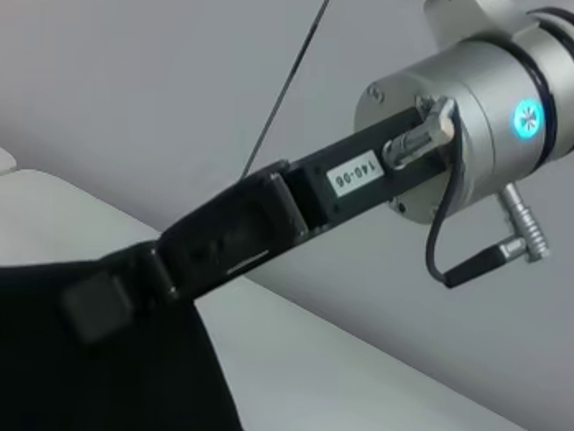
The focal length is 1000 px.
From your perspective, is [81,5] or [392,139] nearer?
[392,139]

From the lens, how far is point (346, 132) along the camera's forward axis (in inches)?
29.31

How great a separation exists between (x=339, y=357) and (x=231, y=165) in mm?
170

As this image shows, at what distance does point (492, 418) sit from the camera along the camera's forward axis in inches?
28.98

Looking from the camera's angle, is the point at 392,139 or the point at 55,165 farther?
the point at 55,165

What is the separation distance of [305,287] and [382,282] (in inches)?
2.33

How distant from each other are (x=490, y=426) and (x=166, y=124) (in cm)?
32.8

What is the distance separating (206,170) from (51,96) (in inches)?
5.34

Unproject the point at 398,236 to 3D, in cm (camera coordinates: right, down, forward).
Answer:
(8.2, 1.5, 74.8)

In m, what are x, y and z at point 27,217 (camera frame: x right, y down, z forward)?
(-0.178, 0.001, 0.680)

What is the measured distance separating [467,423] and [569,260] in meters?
0.136

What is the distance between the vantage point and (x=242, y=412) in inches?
22.24

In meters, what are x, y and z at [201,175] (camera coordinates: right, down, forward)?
(-0.066, -0.031, 0.772)

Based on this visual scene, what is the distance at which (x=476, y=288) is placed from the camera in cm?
74.2

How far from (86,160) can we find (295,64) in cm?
18.3

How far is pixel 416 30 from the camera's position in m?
0.718

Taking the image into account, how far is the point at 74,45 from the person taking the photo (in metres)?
0.769

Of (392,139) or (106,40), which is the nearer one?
(392,139)

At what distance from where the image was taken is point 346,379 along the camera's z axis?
26.79 inches

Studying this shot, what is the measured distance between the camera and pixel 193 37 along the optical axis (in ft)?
2.461

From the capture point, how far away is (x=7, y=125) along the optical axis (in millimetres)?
795
